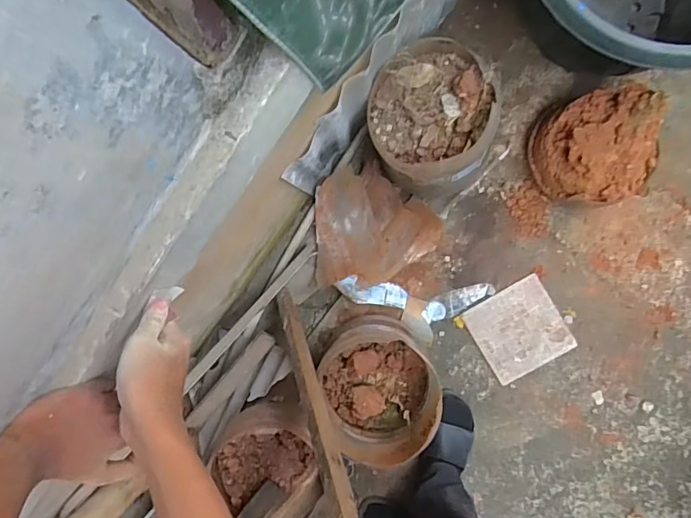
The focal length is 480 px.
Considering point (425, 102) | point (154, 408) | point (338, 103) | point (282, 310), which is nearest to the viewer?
point (154, 408)

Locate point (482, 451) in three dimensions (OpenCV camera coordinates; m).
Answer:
(0.336, 0.472, 1.186)

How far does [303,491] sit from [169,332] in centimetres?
38.8

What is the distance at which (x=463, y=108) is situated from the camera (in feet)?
3.044

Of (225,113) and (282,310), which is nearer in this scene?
(225,113)

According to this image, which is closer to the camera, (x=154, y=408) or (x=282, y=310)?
(x=154, y=408)

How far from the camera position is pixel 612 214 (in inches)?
45.85

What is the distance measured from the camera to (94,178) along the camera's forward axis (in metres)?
0.336

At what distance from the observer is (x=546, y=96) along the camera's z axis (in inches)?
45.70

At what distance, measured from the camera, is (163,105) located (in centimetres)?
35.8

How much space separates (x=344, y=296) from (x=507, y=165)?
503 mm

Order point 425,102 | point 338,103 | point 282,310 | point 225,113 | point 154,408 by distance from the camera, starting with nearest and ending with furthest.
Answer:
1. point 154,408
2. point 225,113
3. point 338,103
4. point 425,102
5. point 282,310

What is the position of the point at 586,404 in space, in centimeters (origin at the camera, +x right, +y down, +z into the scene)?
(57.7, 34.9, 115.9)

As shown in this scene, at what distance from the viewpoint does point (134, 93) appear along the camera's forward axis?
320 mm

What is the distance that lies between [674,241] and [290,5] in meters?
1.142

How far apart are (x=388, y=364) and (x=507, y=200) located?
482mm

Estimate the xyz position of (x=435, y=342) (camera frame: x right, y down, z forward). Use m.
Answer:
(0.219, 0.203, 1.177)

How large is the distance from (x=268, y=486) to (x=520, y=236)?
2.591 feet

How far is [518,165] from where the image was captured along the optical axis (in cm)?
115.0

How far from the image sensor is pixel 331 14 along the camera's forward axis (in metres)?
0.446

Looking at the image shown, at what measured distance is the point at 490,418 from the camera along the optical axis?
46.59 inches

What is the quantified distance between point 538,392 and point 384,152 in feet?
2.260

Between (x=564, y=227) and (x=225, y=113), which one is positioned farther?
(x=564, y=227)
